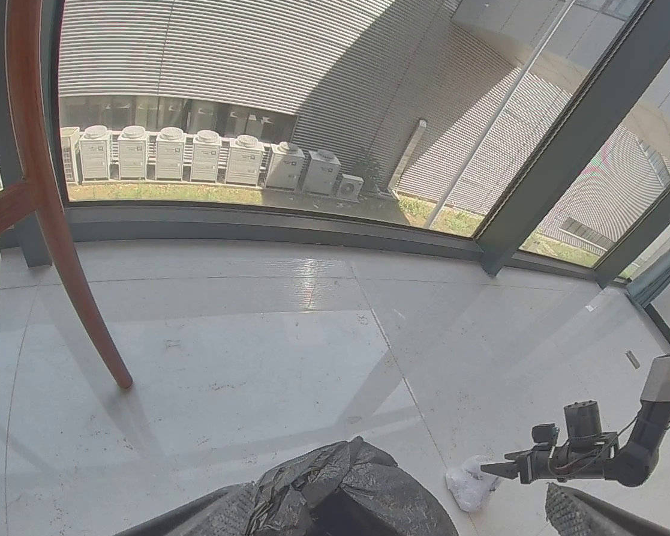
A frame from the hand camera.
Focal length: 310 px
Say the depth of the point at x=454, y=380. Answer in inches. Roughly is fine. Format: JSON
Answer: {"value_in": 28}
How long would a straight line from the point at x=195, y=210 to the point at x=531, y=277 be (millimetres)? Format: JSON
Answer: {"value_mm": 1437}
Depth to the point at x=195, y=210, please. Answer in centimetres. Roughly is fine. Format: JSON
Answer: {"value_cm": 79}
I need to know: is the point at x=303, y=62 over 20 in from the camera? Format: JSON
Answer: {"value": true}
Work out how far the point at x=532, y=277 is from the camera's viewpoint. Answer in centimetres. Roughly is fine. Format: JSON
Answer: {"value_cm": 136}
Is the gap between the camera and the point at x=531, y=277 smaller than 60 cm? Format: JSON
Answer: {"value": false}
